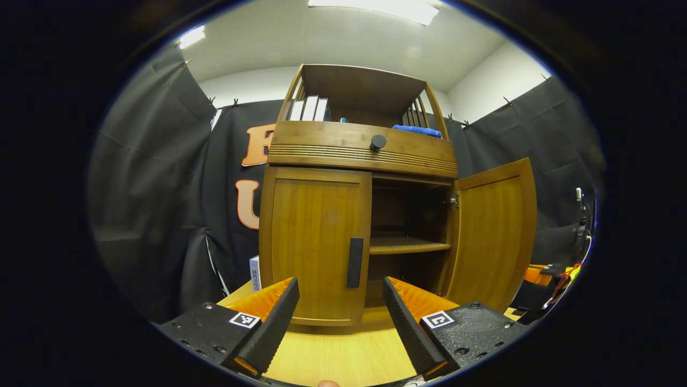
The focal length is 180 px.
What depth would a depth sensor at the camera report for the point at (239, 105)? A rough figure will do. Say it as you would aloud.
ninety-five centimetres
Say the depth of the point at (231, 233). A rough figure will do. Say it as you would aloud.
eighty-eight centimetres
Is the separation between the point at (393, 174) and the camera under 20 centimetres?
no
